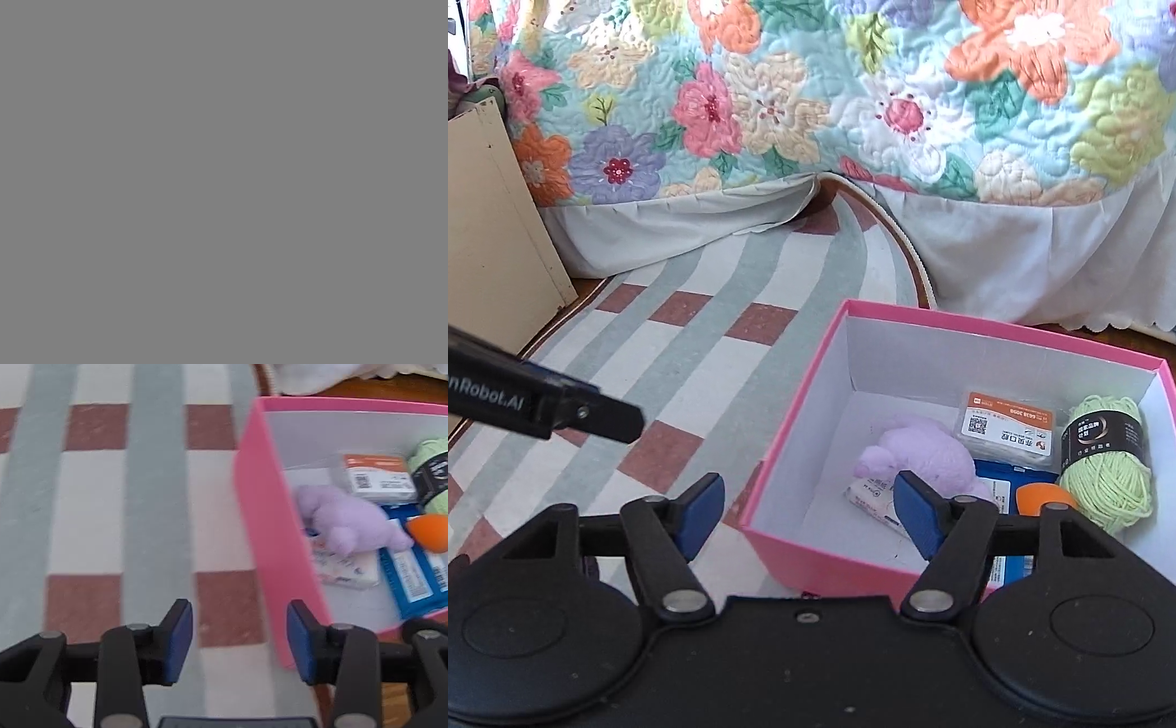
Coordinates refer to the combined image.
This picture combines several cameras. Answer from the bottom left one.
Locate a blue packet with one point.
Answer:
(418, 573)

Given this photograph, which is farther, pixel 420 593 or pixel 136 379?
pixel 136 379

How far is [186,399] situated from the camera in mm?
440

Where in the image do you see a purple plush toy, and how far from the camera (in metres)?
(349, 522), 0.312 metres

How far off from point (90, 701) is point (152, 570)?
126 millimetres

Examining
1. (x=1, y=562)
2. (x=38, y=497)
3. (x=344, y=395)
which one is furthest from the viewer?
(x=344, y=395)

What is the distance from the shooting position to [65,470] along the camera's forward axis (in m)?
0.376

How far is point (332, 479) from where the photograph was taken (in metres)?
0.417

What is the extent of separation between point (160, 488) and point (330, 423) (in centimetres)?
17.6

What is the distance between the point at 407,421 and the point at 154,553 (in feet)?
0.947

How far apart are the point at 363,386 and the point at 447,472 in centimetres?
20.9

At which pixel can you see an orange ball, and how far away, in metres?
(434,533), 0.359 metres

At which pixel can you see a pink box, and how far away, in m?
(264, 507), 0.316 m

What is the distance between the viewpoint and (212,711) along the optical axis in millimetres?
304

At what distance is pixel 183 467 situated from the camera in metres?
0.399

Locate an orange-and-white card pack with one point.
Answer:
(378, 472)

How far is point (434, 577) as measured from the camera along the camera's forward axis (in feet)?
1.186

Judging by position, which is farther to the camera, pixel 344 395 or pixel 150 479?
pixel 344 395

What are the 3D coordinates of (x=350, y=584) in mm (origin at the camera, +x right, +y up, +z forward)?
(117, -37, 355)

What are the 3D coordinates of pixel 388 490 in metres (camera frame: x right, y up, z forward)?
(0.170, 0.056, 0.387)

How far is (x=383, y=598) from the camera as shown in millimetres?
367

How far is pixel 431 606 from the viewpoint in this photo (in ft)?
1.139
